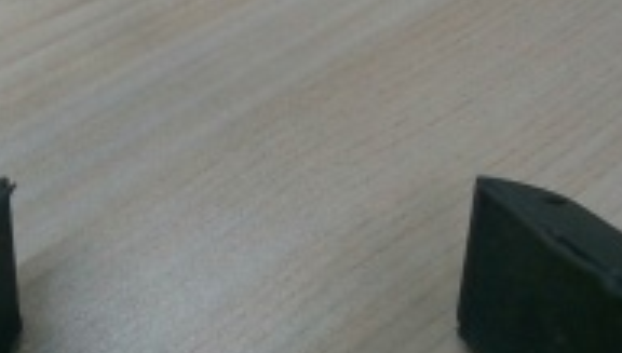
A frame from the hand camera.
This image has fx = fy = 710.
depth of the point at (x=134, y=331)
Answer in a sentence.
Seen from the camera, the point at (x=134, y=331) lies at a depth of 10.2 cm.
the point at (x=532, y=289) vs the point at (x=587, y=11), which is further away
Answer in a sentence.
Comparing how far the point at (x=532, y=289) and the point at (x=587, y=11) are from the camera, the farther is the point at (x=587, y=11).
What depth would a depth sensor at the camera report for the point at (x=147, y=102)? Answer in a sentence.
The point at (x=147, y=102) is at a depth of 12.3 cm.
